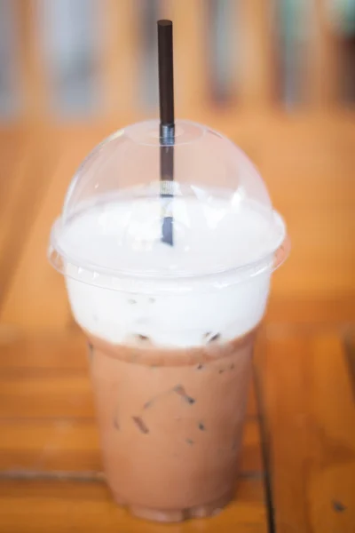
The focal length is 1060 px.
How wide is the clear plastic cup from the gripper's point of view?
a: 82 mm b: 49 mm c: 137 mm
a: 82 mm

Depth estimate for the foam layer, please.
a: 438 mm b: 300 mm
a: 438 mm

Sanity check: how long is the clear plastic cup really?
a: 170 mm b: 93 mm c: 310 mm d: 566 mm
a: 170 mm

Judging by the image, how wide do you think the foam layer is?
a: 84 mm b: 161 mm
a: 84 mm

Quick check: width of the plastic dome lid?
a: 151 mm b: 91 mm c: 251 mm d: 417 mm
b: 91 mm

Width of the dark brown straw please. Give it in mm.
6 mm

the brown coffee liquid how wide
a: 40 mm b: 74 mm
b: 74 mm

